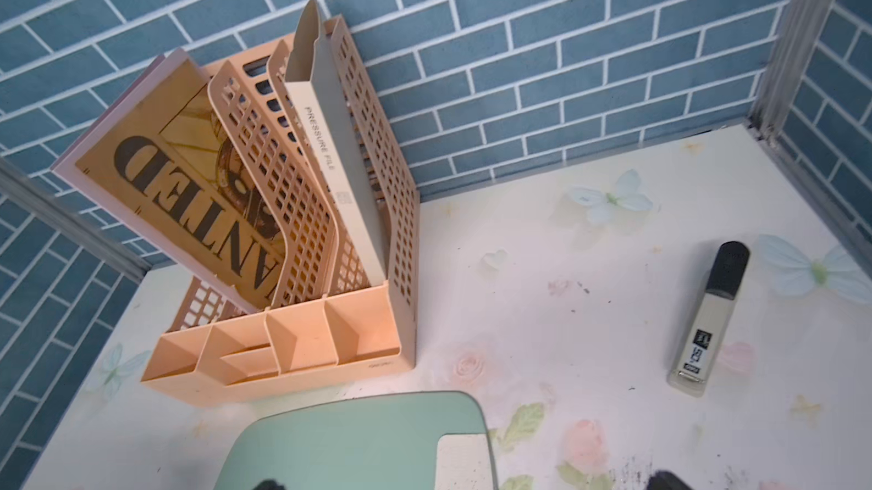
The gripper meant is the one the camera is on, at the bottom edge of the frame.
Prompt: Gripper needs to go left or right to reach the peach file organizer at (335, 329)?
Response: Going by the photo, left.

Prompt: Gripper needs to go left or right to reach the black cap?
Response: Going by the photo, right.

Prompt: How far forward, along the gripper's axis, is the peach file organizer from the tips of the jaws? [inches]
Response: Around 12.5 inches to go.

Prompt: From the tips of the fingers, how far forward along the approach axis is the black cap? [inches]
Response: 11.5 inches forward.

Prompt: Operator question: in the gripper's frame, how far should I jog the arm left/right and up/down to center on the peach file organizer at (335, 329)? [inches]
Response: Go 5.8 inches left and 6.8 inches down.

